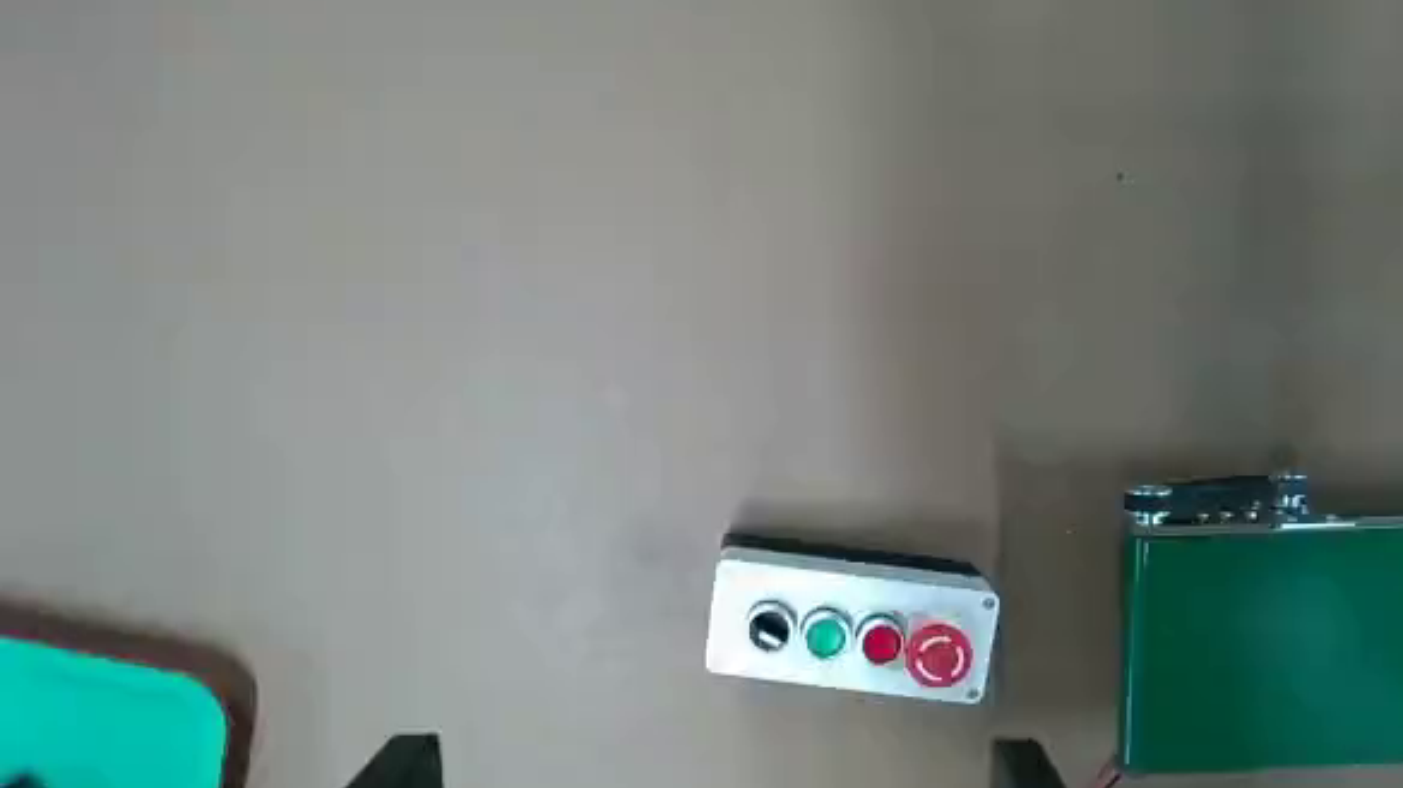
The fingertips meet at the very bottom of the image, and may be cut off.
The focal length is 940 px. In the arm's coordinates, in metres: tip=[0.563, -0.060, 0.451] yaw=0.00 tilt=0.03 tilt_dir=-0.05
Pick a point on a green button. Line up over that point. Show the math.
Green button: at (825, 630)
Spot straight below the gripper: (751, 439)
Gap right in the image ≈ 0.043 m
Gap up in the image ≈ -0.105 m
Image right, in the arm's axes = (cos(yaw), sin(yaw)) = (cos(0.00), sin(0.00)) = (1.000, 0.000)
Image up, in the arm's axes = (-sin(yaw), cos(yaw)) = (0.000, 1.000)
Move = gap right × image right + gap up × image up = 0.043 × (1.000, 0.000) + (-0.105) × (0.000, 1.000) = (0.043, -0.105) m
New position = tip + move = (0.563, -0.060) + (0.043, -0.105) = (0.606, -0.165) m
Distance to move = √(0.043² + (-0.105)²) = 0.113 m
Already lined up (within 0.02 m)? 0.113 ≥ 0.02, so no
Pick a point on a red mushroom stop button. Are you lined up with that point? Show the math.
Red mushroom stop button: at (938, 652)
Spot straight below the gripper: (751, 439)
Gap right in the image ≈ 0.107 m
Gap up in the image ≈ -0.116 m
Image right, in the arm's axes = (cos(yaw), sin(yaw)) = (cos(0.00), sin(0.00)) = (1.000, 0.000)
Image up, in the arm's axes = (-sin(yaw), cos(yaw)) = (0.000, 1.000)
Move = gap right × image right + gap up × image up = 0.107 × (1.000, 0.000) + (-0.116) × (0.000, 1.000) = (0.107, -0.116) m
New position = tip + move = (0.563, -0.060) + (0.107, -0.116) = (0.670, -0.176) m
Distance to move = √(0.107² + (-0.116)²) = 0.158 m
Lined up (within 0.02 m)? 0.158 ≥ 0.02, so no
